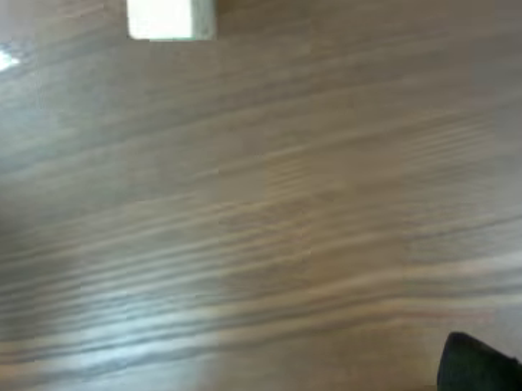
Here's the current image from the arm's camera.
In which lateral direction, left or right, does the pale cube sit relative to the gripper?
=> That's left.
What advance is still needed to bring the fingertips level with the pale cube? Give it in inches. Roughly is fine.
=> Looks like 6 inches.
